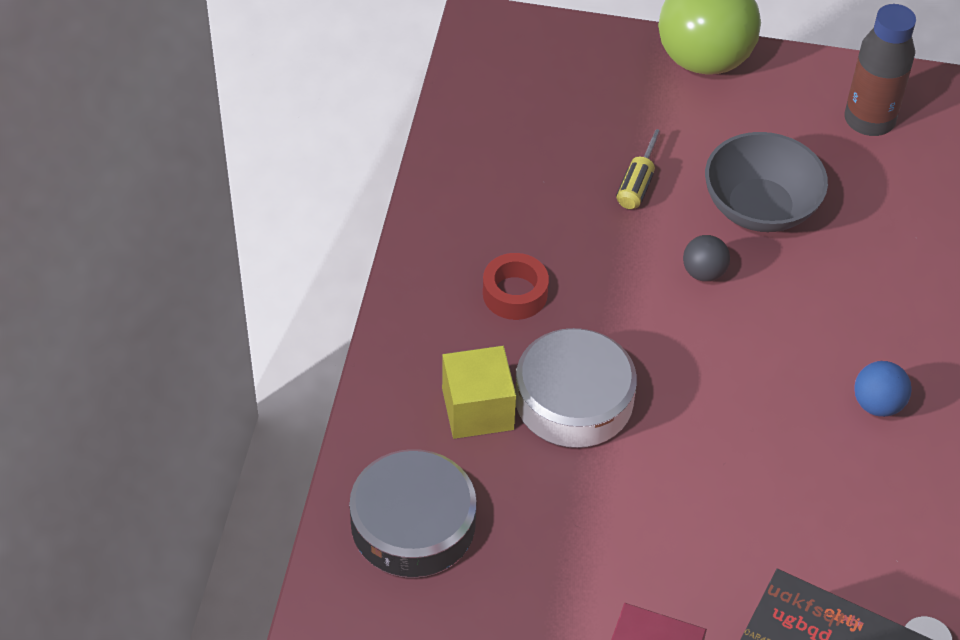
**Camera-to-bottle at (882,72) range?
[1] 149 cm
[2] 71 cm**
[1] 149 cm

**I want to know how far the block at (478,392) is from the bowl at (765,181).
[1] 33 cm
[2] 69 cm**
[1] 33 cm

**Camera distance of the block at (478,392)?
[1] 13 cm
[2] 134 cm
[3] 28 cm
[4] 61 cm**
[2] 134 cm

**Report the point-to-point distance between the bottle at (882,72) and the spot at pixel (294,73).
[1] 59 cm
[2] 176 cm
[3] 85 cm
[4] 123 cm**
[4] 123 cm

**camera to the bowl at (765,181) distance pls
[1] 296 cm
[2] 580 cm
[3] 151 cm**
[3] 151 cm

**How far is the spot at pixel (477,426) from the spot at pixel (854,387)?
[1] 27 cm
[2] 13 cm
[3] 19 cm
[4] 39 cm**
[1] 27 cm

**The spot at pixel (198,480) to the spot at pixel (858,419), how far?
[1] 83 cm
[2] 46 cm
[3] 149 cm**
[1] 83 cm

